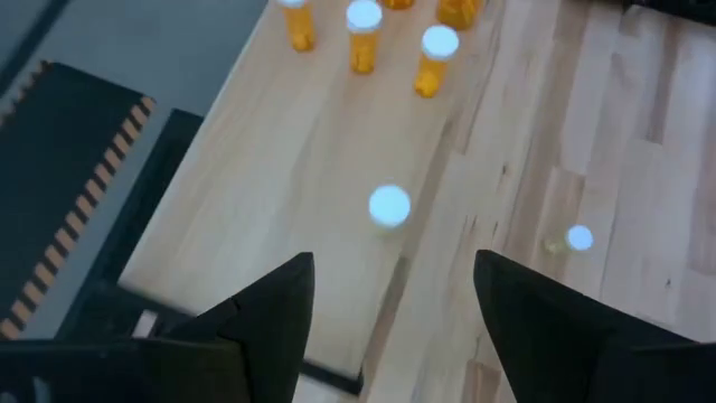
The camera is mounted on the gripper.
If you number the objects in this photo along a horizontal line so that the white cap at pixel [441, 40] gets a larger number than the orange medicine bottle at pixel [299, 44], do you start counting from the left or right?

Left.

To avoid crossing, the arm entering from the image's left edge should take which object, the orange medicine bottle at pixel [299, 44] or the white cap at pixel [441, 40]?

The orange medicine bottle.

